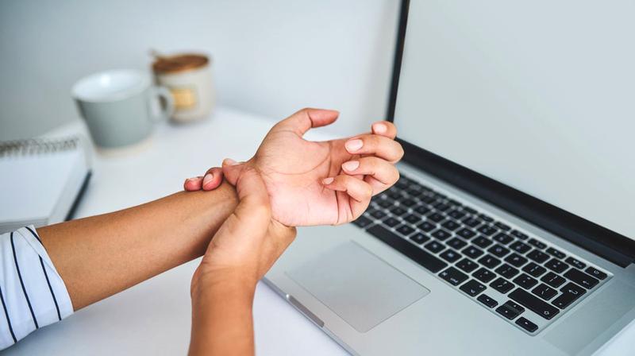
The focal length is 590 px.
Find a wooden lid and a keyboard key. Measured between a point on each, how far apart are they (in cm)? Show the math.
Wooden lid: at (179, 63), depth ≈ 75.8 cm
Keyboard key: at (407, 249), depth ≈ 54.3 cm
Gap in the image plane ≈ 33.6 cm
Depth gap = 75.8 - 54.3 = 21.5 cm
Total distance = sqrt(gap in the image plane^2 + depth gap^2) = sqrt(33.6^2 + 21.5^2) = 39.9 cm
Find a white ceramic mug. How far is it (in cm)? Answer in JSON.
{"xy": [121, 106], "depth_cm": 68.2}
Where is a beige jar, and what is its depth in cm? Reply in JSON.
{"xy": [187, 85], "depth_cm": 74.2}
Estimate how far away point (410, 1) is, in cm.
54.5
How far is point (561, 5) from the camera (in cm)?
46.7
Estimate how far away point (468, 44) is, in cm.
52.1
